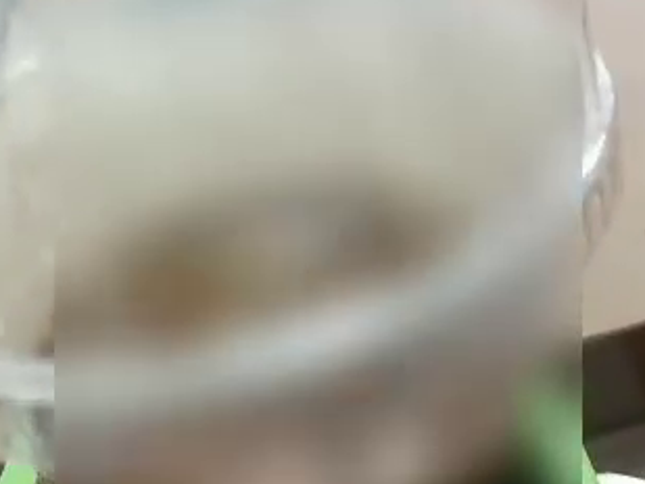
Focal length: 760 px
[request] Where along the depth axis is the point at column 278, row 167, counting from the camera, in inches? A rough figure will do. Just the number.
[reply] 3
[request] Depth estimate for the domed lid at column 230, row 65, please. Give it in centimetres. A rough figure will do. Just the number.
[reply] 8
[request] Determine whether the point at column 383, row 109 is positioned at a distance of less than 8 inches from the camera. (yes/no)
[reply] Yes
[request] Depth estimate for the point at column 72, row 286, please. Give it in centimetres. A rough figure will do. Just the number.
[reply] 8
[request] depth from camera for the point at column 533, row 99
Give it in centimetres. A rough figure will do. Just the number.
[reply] 9
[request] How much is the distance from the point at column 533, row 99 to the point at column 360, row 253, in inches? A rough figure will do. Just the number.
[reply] 1
